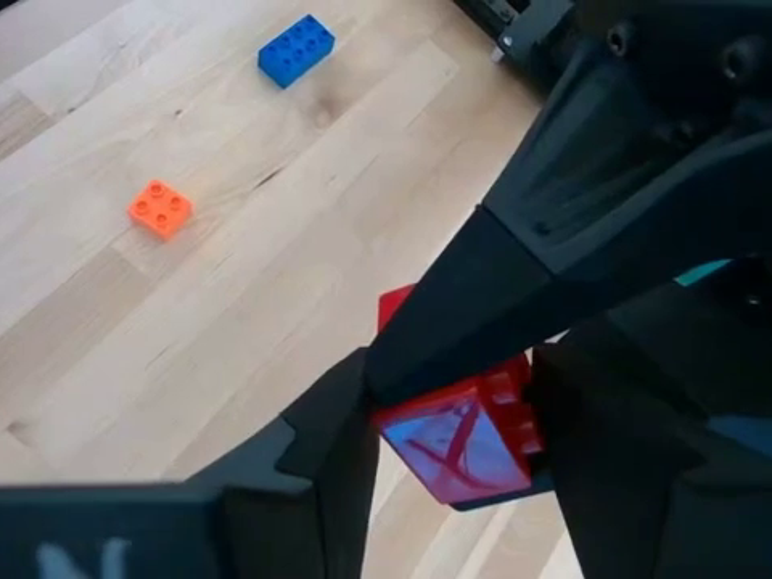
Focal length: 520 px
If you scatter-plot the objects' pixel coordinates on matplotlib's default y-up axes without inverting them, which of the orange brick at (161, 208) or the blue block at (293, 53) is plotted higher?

the orange brick

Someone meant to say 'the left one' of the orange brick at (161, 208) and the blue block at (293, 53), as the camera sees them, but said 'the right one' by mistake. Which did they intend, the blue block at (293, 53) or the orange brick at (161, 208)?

the orange brick

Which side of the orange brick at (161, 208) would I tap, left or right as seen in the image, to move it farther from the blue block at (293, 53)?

right

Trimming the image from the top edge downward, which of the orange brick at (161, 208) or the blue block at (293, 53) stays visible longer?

the orange brick

